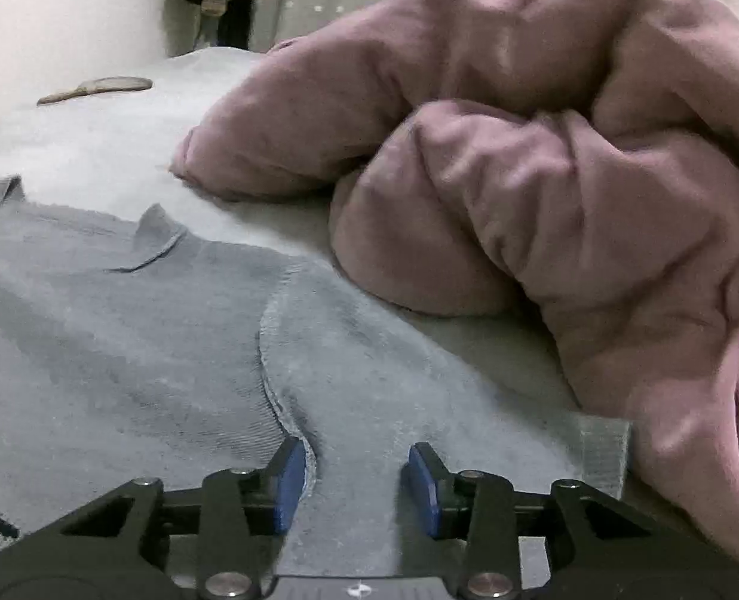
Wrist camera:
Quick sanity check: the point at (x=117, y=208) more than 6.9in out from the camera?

Yep.

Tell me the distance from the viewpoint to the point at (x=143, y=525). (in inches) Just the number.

2.5

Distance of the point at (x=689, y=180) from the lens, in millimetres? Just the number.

140

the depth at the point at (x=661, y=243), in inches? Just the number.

6.1

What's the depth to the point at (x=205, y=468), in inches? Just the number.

5.5

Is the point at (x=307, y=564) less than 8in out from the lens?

Yep.

